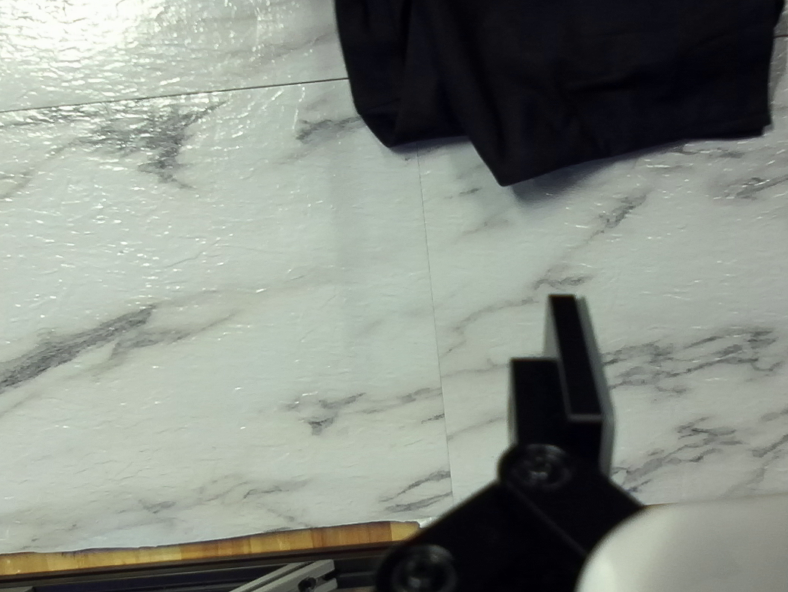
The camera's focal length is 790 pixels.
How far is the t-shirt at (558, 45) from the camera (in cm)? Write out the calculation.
True size ~ 24.4 cm
Opposite edges: (341, 45), (772, 45)
Size in the image = 772 - 341 = 431 px
Distance from the camera = focal length * true size / size in the image = 790 * 24.4 / 431 = 44.7 cm
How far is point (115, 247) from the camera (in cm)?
46.9
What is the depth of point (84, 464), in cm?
48.9
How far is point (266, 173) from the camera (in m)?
0.463
